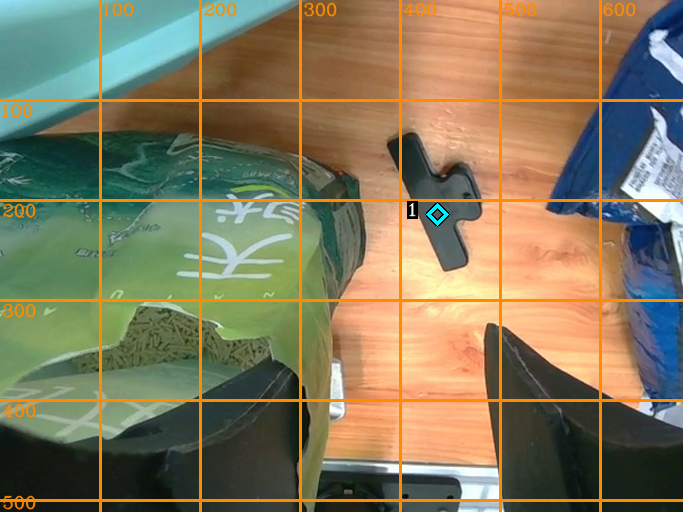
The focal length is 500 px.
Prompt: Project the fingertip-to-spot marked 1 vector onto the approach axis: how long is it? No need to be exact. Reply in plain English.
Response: Around 17 cm forward.

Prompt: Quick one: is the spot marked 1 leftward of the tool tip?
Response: no

